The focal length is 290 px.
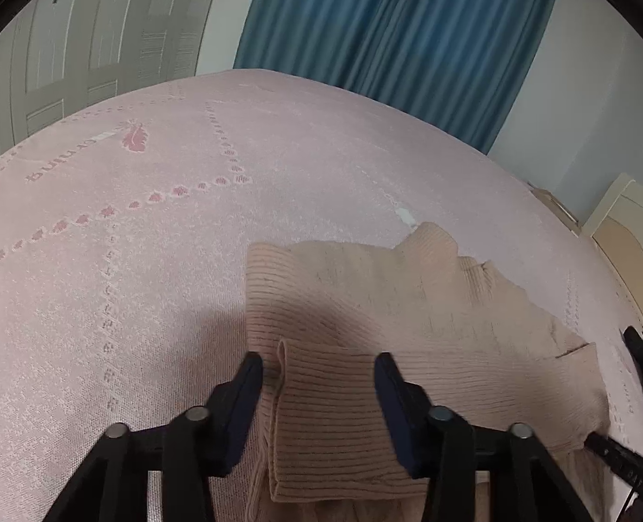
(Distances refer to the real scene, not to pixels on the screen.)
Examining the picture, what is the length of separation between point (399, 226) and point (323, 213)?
93 mm

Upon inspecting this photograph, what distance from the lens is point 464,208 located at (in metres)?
0.455

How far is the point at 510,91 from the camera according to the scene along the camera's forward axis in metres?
1.380

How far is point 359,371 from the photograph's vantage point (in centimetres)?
13.0

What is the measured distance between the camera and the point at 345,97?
3.224 feet

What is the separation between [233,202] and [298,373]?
0.191 meters

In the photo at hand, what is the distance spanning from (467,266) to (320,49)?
1.896m

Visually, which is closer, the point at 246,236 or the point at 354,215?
the point at 246,236

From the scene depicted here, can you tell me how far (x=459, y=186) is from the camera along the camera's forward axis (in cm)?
55.6

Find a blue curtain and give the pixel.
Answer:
[392,35]

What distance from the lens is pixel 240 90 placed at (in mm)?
657

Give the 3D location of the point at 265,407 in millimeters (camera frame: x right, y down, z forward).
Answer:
(-24, 63, 110)

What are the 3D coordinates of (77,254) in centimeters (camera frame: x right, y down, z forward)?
(-18.7, -1.0, 16.0)

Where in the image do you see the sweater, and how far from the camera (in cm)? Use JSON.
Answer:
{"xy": [415, 303], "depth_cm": 21.0}

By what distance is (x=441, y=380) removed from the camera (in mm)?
154

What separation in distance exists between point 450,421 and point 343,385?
6.2 cm

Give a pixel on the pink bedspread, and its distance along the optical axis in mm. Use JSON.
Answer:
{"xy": [115, 289], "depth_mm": 153}

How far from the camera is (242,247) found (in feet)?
0.713

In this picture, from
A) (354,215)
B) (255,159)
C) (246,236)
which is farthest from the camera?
(255,159)

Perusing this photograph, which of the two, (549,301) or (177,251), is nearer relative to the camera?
(177,251)
